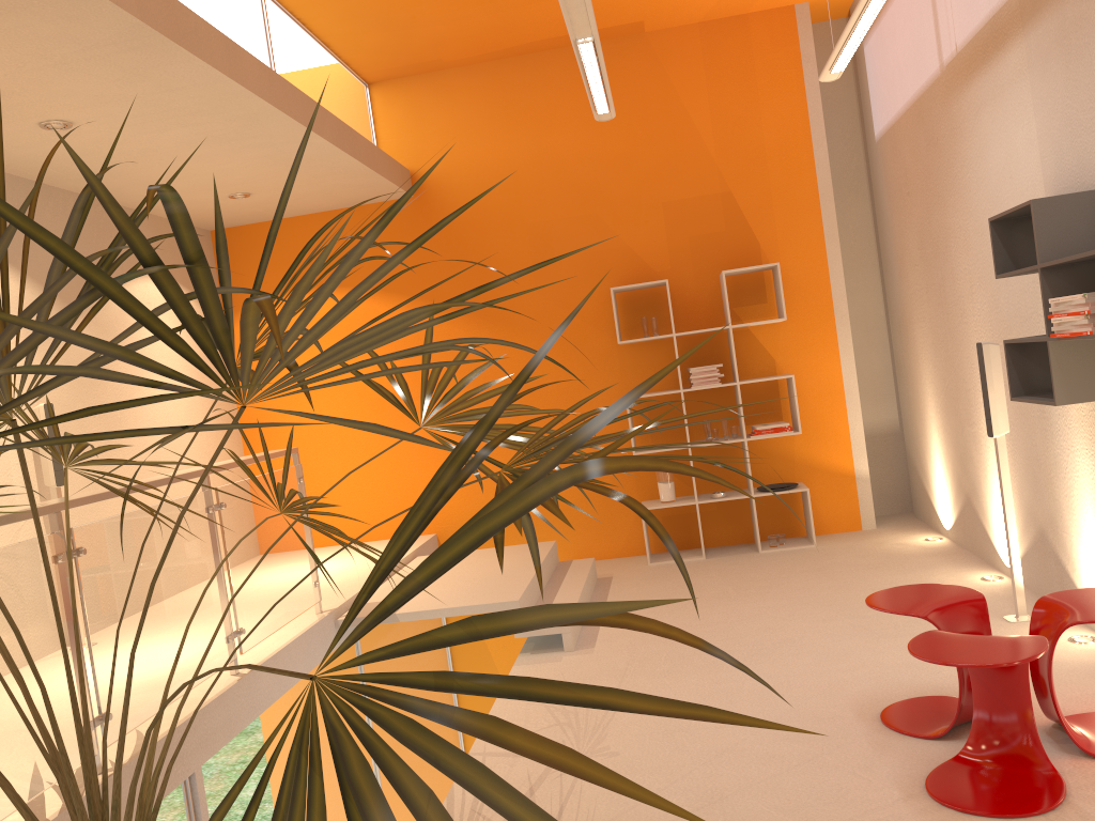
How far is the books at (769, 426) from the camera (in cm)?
671.5
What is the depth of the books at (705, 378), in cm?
681.1
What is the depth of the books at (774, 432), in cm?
672.5
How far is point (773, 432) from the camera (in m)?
6.72
